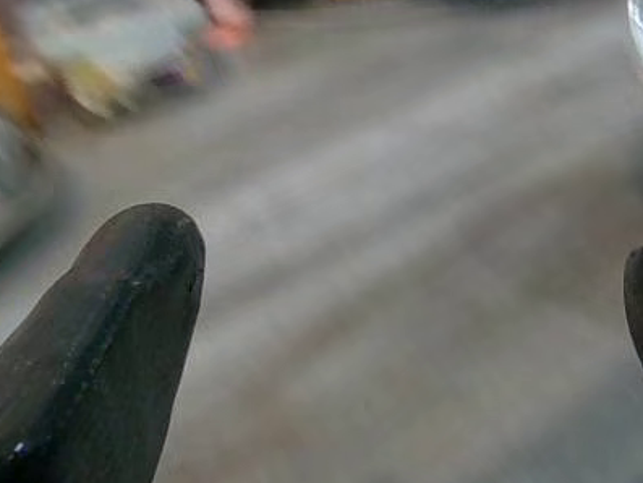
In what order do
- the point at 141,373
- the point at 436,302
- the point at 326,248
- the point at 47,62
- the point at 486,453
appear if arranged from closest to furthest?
the point at 141,373, the point at 486,453, the point at 436,302, the point at 326,248, the point at 47,62

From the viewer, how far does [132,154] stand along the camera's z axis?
386 millimetres

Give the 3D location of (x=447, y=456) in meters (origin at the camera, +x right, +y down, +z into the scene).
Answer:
(0.037, 0.063, 0.194)

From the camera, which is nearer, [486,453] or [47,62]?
[486,453]

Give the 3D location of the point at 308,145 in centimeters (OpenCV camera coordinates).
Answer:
(-0.7, -5.3, 36.1)

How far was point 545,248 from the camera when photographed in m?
0.258

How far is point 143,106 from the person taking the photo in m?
0.438

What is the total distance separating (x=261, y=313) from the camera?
0.258 meters

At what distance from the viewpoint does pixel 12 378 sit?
0.065m

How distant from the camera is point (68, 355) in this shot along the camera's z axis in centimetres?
6.6

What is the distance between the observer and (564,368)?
0.690 feet

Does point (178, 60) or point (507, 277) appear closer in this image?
point (507, 277)

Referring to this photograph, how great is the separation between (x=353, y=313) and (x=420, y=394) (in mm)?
46

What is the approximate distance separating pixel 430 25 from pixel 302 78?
0.372 feet

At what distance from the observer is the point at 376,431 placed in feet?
0.674

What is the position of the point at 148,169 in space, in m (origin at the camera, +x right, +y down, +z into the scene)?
(-0.094, -0.040, 0.369)

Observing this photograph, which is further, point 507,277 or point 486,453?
point 507,277

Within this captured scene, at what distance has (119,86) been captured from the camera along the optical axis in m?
0.432

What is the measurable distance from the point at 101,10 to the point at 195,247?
388mm

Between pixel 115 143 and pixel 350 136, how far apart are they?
14.3 centimetres

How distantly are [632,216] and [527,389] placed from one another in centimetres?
10.1

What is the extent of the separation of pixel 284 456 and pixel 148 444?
129 millimetres

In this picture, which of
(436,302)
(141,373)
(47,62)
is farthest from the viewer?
(47,62)
